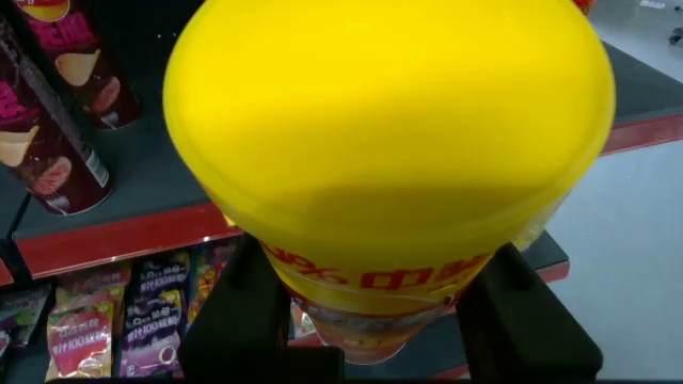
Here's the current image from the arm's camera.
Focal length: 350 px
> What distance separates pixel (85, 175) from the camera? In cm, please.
33.8
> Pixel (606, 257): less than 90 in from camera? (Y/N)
Y
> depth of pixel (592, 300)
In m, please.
1.281
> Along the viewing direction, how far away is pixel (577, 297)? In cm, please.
128.9
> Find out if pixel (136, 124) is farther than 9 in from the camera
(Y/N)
Y
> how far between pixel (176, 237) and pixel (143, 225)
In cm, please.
3.3
